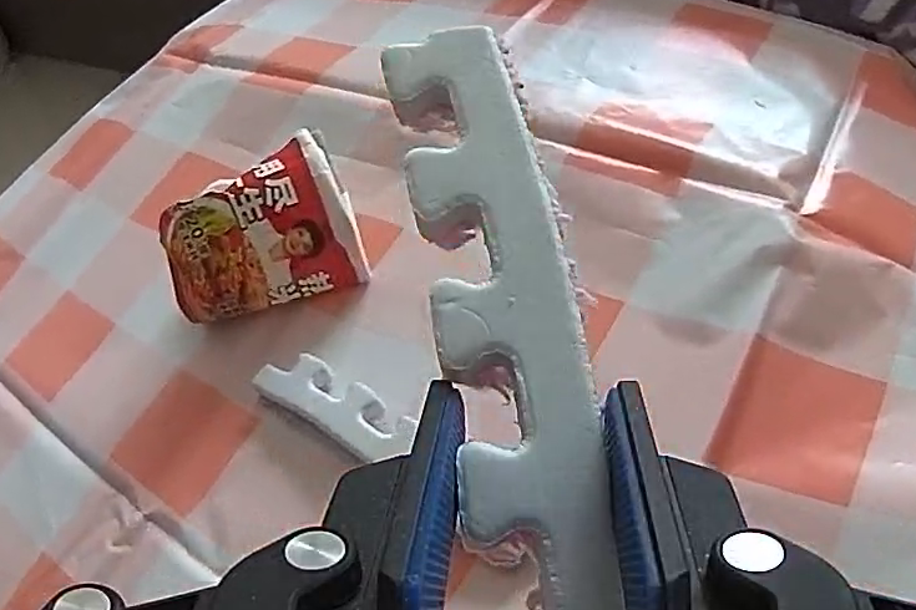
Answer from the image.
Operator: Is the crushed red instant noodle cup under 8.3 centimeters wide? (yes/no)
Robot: yes
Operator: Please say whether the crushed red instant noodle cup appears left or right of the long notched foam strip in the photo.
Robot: left
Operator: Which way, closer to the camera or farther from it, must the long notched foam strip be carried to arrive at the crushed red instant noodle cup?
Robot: farther
